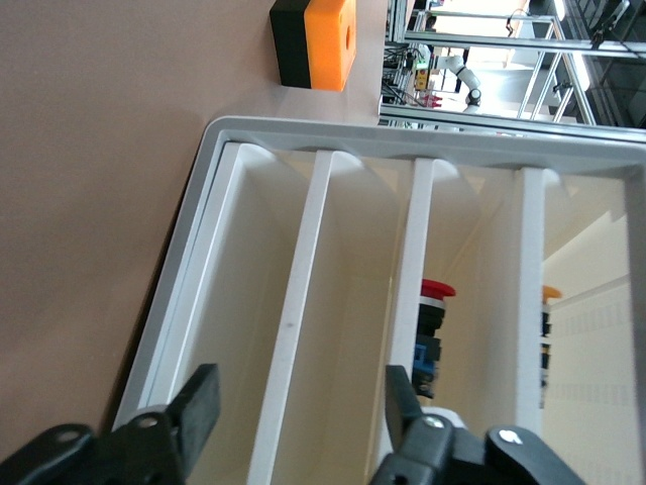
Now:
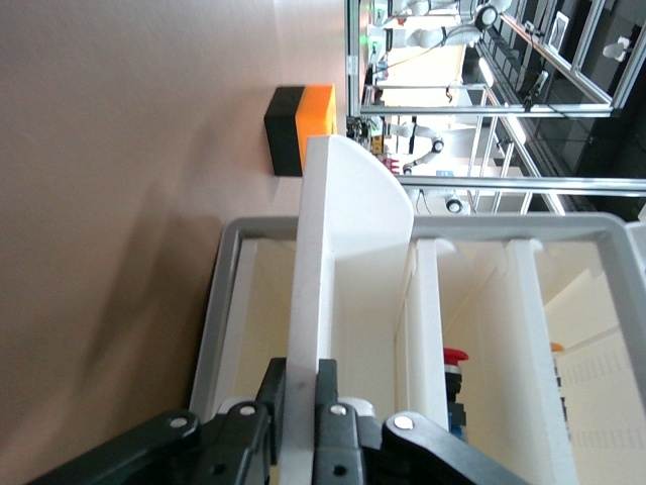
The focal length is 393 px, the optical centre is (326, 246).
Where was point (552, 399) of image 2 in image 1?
[532, 343]
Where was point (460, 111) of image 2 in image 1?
[520, 44]
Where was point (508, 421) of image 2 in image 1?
[485, 362]
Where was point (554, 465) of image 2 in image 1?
[519, 408]
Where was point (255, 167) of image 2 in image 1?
[257, 70]
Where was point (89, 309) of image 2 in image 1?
[10, 180]
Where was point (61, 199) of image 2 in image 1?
out of view
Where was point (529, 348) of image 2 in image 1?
[518, 287]
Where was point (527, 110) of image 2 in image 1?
[595, 47]
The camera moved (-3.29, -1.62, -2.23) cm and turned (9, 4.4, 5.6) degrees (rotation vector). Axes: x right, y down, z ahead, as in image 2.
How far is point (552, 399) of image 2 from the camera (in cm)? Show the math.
Match in image 1: (532, 343)
Lens distortion: small
With the camera's turn undone = (532, 343) rotated by (-9, -4.4, -5.6) degrees = (515, 387)
Parallax in x = 515 - 552 = -37 px
Pixels from centre = 515 - 326 = 189 px
Depth = (focal length * move right - pixels from centre * move ahead) / parallax = (393 * (-3.29) - 189 * (-2.23)) / (-37) = (-1292.97 - (-421.47)) / (-37) = -871.5 / (-37) = 23.6 cm
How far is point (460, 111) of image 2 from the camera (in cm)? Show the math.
Match in image 1: (520, 44)
Lens distortion: small
With the camera's turn undone = (520, 44) rotated by (-9, -4.4, -5.6) degrees = (457, 107)
Parallax in y = 107 - 111 = -4 px, too small to triangulate
Estimated depth ≈ 186.5 cm
